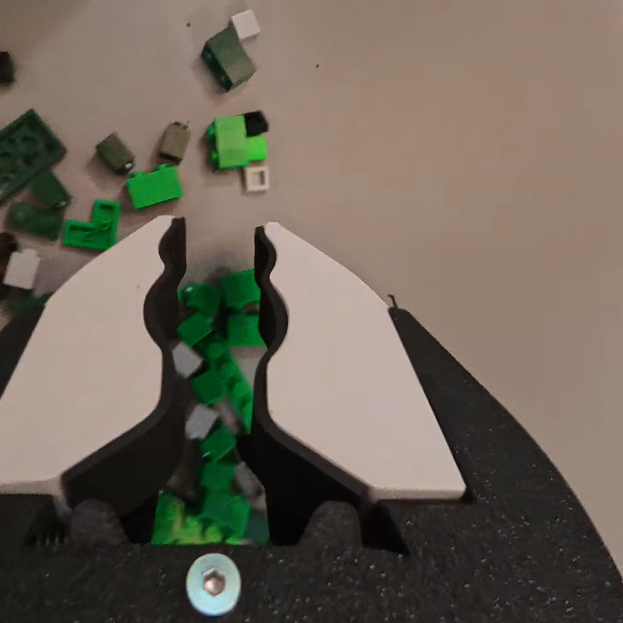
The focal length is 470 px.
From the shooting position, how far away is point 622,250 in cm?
21.6

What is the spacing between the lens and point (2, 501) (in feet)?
0.186

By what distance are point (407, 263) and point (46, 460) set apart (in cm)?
14.4

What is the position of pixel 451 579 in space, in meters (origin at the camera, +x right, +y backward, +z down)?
(0.015, -0.061, 0.030)

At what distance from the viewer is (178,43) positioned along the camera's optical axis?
140mm

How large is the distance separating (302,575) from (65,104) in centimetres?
14.2

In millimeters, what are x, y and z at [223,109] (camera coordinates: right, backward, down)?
(-30, -148, -69)

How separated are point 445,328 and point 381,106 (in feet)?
0.281

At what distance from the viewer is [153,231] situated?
0.110m

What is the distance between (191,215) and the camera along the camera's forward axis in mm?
149

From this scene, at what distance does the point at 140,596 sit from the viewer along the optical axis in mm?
49

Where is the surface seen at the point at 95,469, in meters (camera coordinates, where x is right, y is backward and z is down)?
(-0.030, -0.062, 0.021)

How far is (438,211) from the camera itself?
18.4cm

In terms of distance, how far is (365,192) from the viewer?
172mm

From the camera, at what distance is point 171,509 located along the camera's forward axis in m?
0.153
